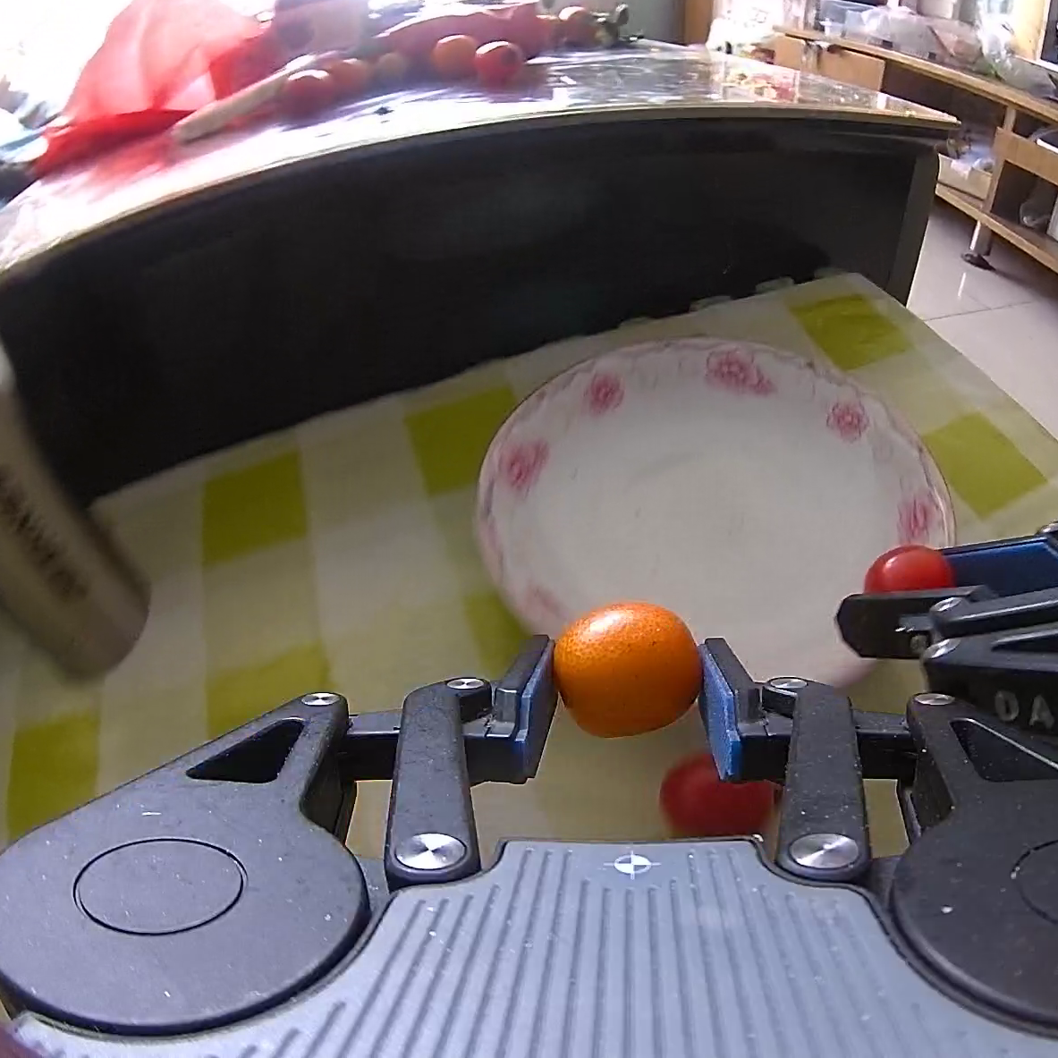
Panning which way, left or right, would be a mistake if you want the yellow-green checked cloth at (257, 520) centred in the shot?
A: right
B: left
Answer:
A
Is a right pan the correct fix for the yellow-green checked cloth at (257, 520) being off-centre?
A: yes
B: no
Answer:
B
